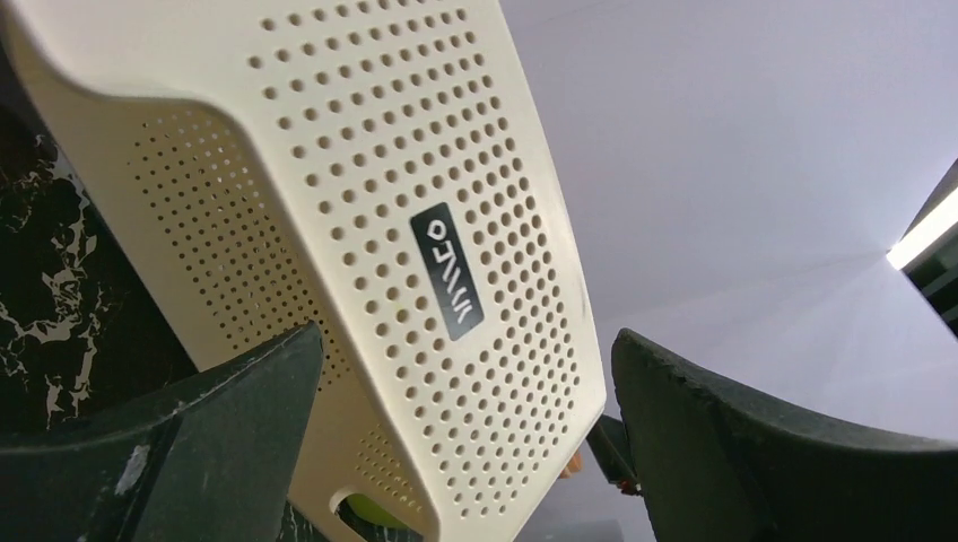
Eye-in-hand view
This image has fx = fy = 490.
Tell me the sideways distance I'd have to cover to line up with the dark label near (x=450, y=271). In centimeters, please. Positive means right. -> -0.7
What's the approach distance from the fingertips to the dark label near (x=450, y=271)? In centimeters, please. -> 5.3
